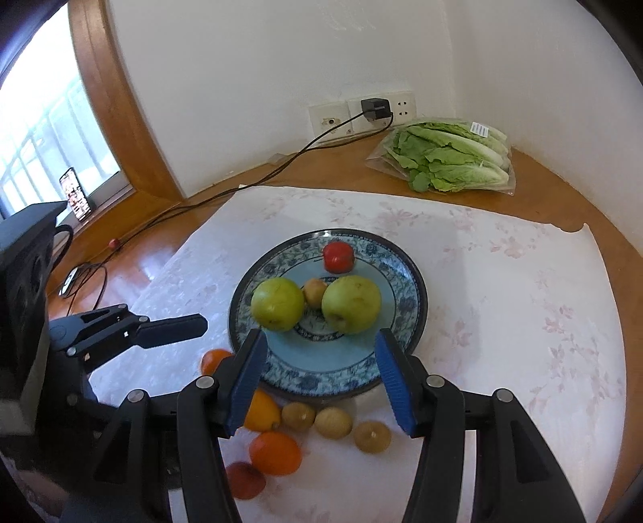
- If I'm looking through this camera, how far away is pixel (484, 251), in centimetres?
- 22 cm
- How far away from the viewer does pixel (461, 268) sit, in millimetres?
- 219 mm
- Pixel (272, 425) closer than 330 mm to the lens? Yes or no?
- Yes
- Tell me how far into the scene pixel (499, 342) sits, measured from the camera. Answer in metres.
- 0.16 m
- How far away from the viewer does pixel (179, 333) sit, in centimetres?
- 15 cm
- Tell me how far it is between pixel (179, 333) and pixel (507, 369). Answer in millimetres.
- 251 mm
